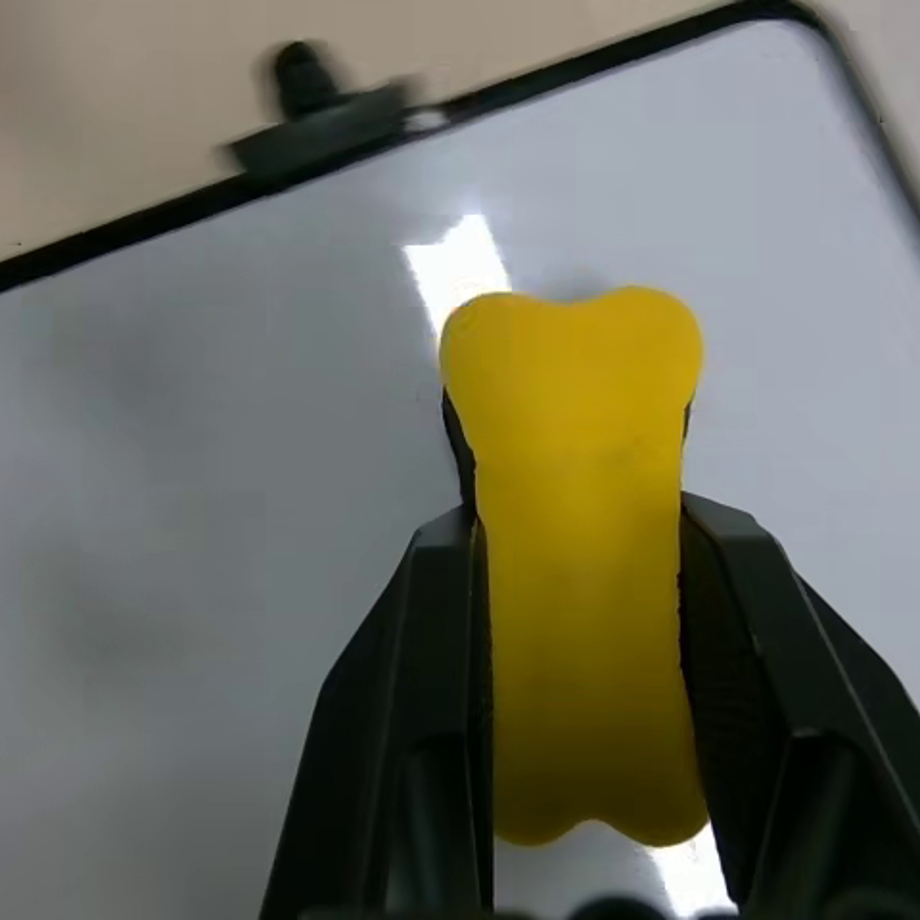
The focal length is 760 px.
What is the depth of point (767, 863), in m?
0.067
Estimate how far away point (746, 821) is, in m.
0.070
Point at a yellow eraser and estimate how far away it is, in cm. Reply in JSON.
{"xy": [570, 393], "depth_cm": 9.5}
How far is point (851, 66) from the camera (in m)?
0.122
